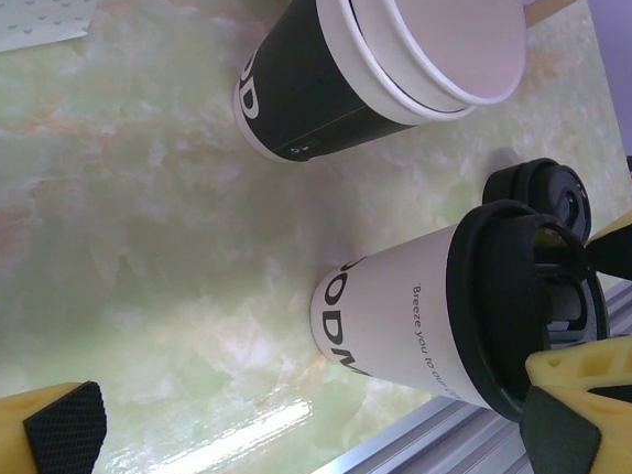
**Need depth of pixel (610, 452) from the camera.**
around 6.8 centimetres

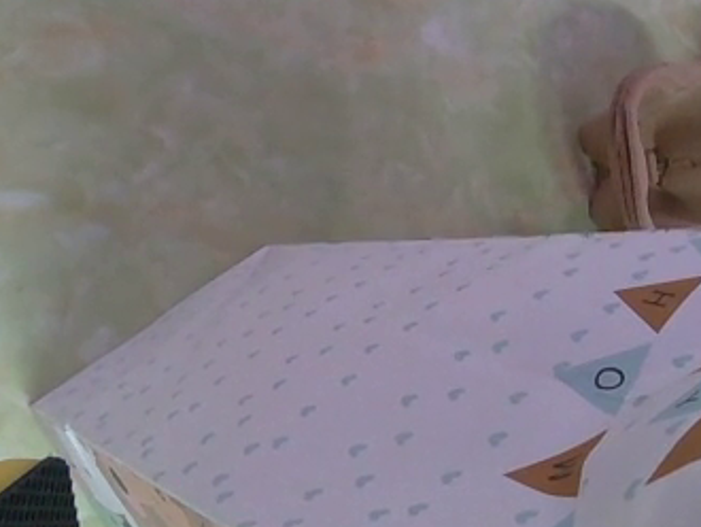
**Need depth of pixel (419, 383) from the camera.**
around 18.6 centimetres

